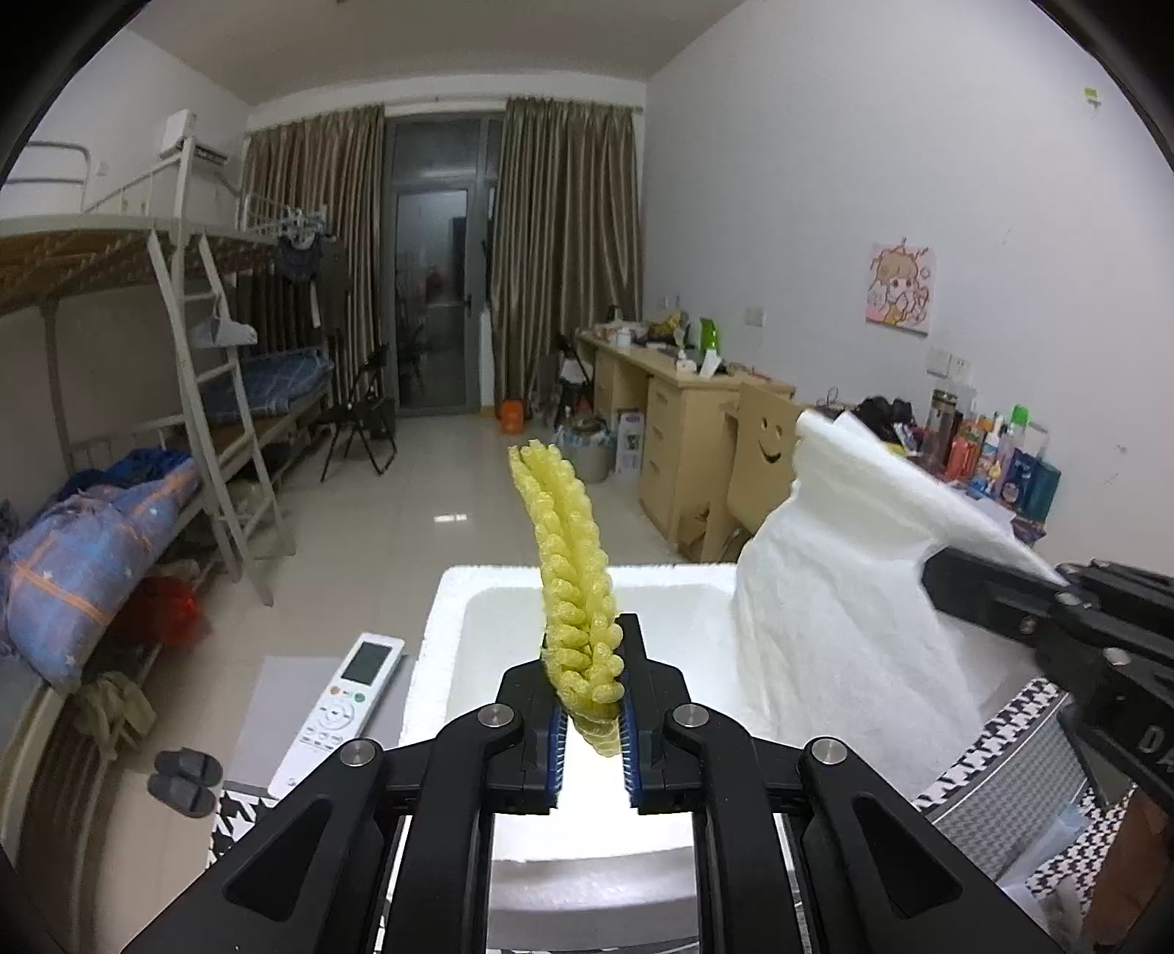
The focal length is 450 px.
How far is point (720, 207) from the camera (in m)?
2.086
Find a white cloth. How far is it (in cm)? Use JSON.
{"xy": [862, 680], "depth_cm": 11.2}
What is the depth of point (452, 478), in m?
2.525
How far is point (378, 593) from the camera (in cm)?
156.9
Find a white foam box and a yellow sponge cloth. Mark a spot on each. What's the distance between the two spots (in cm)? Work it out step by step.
White foam box: at (593, 872), depth ~ 10.5 cm
Yellow sponge cloth: at (580, 660), depth ~ 8.6 cm
Gap across the image ~ 8.0 cm
Depth gap = 10.5 - 8.6 = 1.9 cm
Total distance = sqrt(gap across the image**2 + depth gap**2) = sqrt(8.0**2 + 1.9**2) = 8.2 cm
